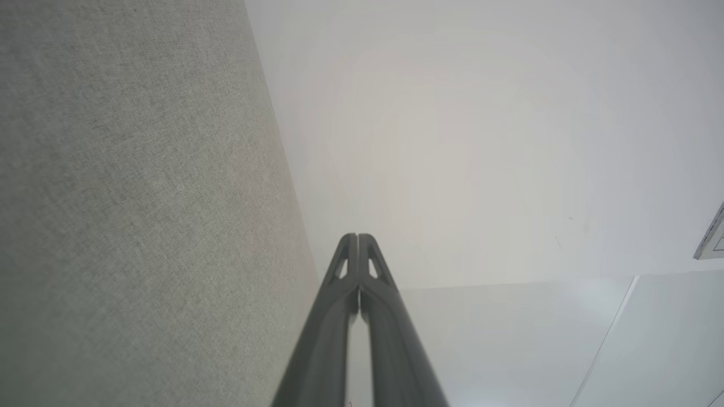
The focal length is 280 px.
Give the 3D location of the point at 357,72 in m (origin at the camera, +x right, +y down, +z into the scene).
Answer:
(-0.006, -0.268, 0.598)

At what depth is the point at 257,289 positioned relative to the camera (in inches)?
11.71

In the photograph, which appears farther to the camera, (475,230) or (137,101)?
(475,230)

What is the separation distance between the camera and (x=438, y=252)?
78.7 cm

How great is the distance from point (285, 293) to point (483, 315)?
74.8 cm

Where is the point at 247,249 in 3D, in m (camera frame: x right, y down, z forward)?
(-0.117, 0.055, 0.286)

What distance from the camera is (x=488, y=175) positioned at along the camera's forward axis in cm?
66.5

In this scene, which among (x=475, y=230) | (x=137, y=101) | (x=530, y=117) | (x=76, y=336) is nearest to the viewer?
(x=76, y=336)

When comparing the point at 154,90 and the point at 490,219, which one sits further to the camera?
the point at 490,219

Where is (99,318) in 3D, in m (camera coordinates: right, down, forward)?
(-0.135, 0.063, 0.137)

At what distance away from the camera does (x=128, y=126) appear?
0.530 feet

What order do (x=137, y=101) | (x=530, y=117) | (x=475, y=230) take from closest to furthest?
(x=137, y=101) < (x=530, y=117) < (x=475, y=230)

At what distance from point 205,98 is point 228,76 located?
0.225 feet

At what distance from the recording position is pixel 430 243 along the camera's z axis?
773 mm

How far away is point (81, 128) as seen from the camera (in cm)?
13.5

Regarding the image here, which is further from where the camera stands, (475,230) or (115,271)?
(475,230)

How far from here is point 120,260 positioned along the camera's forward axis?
150 millimetres

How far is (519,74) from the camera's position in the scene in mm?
529

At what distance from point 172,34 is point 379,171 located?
525 mm

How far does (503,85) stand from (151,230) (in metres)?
0.622

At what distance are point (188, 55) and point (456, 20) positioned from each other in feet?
1.658

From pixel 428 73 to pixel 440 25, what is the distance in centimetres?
8.9

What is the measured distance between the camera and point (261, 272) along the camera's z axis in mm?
310
